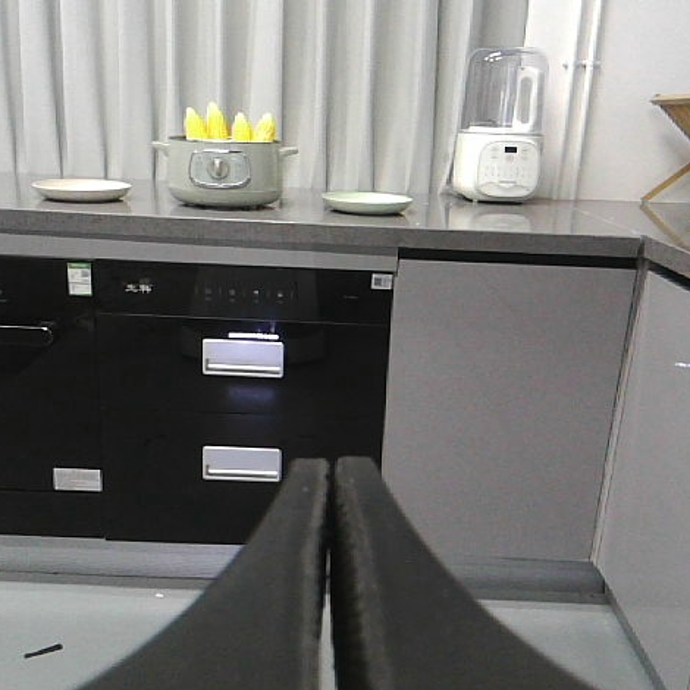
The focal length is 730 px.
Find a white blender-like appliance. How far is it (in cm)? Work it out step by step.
Location: (499, 140)
Opposite edges: (494, 200), (506, 48)
Size in pixels = √((506 − 494)² + (200 − 48)²) = 152 px
Actual size ≈ 36.7 cm
Depth = focal length × actual size / size in pixels = 730 × 36.7 / 152 = 176.3 cm
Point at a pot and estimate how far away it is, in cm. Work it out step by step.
Location: (212, 172)
Opposite edges: (220, 204), (225, 140)
Size in pixels = √((225 − 220)² + (204 − 140)²) = 64 px
Actual size ≈ 12.6 cm
Depth = focal length × actual size / size in pixels = 730 × 12.6 / 64 = 143.7 cm
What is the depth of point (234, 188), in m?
1.458
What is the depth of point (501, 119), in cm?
181.7
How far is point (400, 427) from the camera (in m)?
1.515
